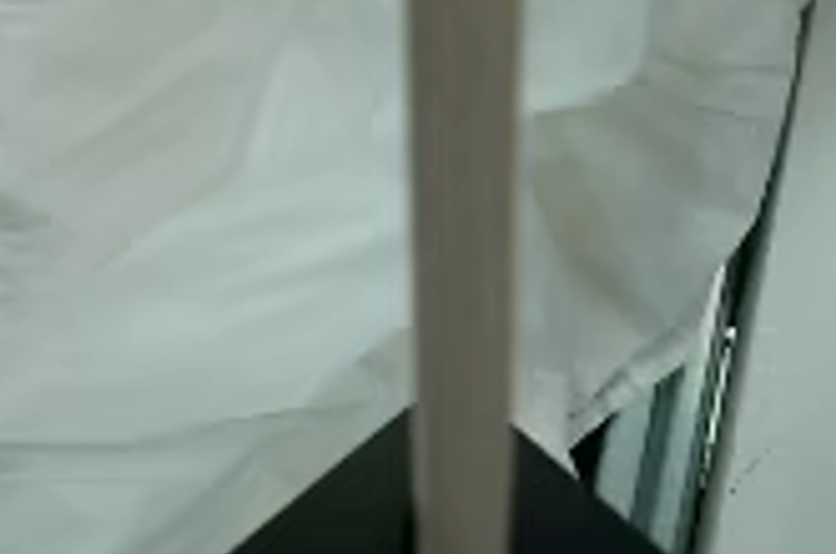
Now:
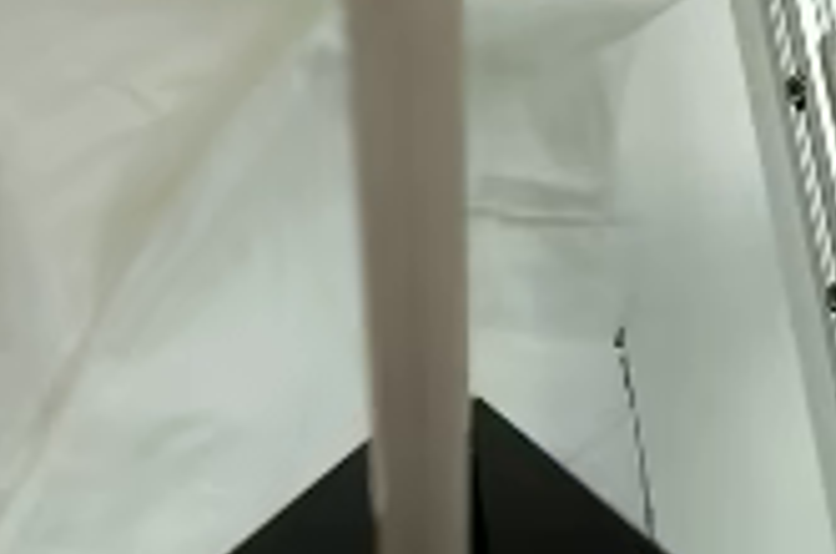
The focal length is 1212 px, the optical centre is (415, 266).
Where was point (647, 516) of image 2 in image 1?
[773, 168]
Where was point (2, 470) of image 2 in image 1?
out of view
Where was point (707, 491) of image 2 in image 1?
[830, 169]
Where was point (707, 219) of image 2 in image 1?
out of view
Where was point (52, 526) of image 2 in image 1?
[336, 9]
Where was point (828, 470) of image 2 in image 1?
out of view
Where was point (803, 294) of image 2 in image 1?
out of view
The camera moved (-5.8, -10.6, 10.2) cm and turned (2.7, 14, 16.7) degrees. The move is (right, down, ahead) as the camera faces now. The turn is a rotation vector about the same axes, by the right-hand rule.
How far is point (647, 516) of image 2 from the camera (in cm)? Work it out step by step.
Match in image 1: (773, 168)
Lens distortion: small
Corrected for the turn = (773, 168) rotated by (-2.7, -14, -16.7) degrees = (437, 175)
Shift in y = 175 − 516 = -341 px
Pixels from centre = 175 − 266 = -91 px
Depth = (focal length × move down − pixels from centre × move ahead) / shift = (1212 × (-10.6) − (-91) × 10.2) / (-341) = (-12847.2 − (-928.2)) / (-341) = -11919 / (-341) = 35.0 cm
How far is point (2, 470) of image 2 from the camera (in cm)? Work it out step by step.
Match in image 1: out of view, so can't triangulate
Depth by eye ≈ 29.3 cm
